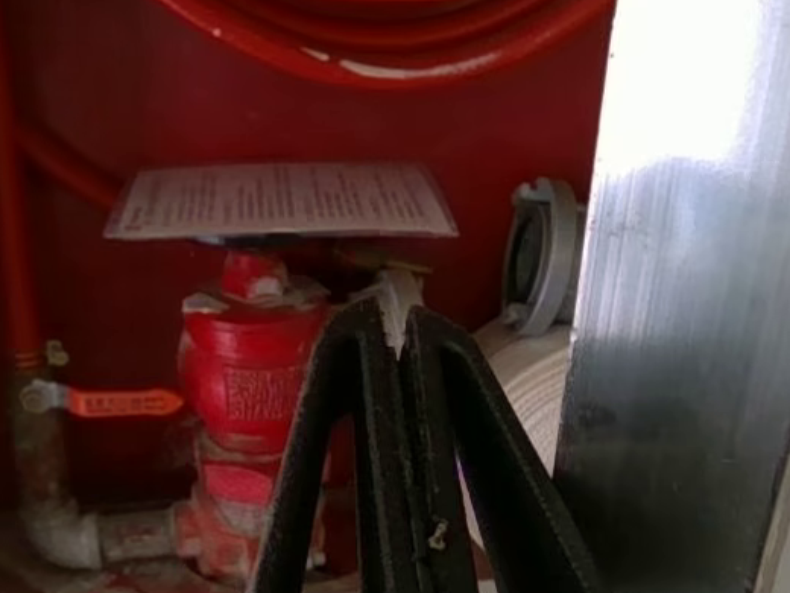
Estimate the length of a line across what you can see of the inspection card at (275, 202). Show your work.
Actual span ≈ 19.8 cm
Edges: (113, 208), (443, 197)
Span in the image = √((443 - 113)² + (208 - 197)²) = 330 px
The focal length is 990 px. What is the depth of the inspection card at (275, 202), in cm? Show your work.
Depth = focal length · actual span / span in the image = 990 · 19.8 / 330 = 59.4 cm
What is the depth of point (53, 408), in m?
0.645
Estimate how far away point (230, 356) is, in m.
0.628
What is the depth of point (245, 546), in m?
0.688
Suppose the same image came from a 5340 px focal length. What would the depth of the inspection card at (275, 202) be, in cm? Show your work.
Depth = focal length · actual span / span in the image = 5340 · 19.8 / 330 = 320.4 cm
